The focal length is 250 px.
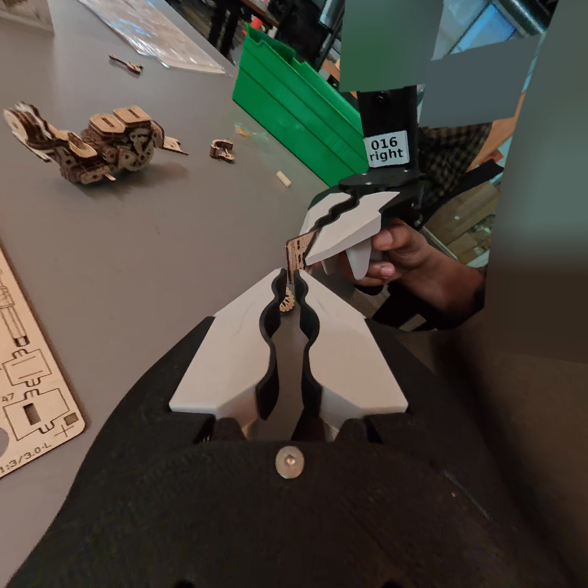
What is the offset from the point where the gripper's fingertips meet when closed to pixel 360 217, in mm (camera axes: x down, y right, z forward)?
(-38, 46, 17)

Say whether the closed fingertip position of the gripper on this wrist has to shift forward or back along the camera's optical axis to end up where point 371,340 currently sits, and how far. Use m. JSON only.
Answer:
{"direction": "back", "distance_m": 0.068}

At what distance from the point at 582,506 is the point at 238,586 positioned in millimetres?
162

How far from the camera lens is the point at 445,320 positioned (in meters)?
0.331

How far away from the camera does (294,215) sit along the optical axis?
345 millimetres

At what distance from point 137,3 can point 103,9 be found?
15.5cm

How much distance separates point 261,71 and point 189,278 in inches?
16.64

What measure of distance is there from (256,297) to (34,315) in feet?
0.401

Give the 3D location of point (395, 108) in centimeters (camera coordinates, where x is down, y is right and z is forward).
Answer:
(-15.3, 8.3, 20.3)

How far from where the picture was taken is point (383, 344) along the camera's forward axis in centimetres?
8.3

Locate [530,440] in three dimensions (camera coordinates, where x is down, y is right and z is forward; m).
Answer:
(0.082, 0.133, 0.139)

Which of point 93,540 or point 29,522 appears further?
point 29,522

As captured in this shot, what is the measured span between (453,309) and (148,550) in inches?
14.00

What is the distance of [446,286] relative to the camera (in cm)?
30.2

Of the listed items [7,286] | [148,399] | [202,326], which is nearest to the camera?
[148,399]

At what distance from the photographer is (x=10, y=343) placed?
11.6cm

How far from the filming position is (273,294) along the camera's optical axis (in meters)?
0.108

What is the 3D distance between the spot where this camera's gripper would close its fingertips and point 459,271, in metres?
0.253

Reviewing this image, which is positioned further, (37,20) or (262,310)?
(37,20)

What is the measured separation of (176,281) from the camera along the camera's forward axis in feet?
0.610

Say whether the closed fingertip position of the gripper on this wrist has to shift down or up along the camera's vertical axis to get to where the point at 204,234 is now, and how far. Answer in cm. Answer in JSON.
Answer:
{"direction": "up", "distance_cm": 4.1}

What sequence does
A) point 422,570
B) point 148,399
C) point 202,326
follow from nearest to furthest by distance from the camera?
point 422,570 < point 148,399 < point 202,326

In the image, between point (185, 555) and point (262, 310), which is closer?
point (185, 555)

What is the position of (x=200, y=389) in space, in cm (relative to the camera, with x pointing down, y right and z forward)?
(2.6, -2.6, 6.8)

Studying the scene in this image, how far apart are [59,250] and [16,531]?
5.41 inches

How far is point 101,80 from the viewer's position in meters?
0.274

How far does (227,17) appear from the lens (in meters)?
2.421
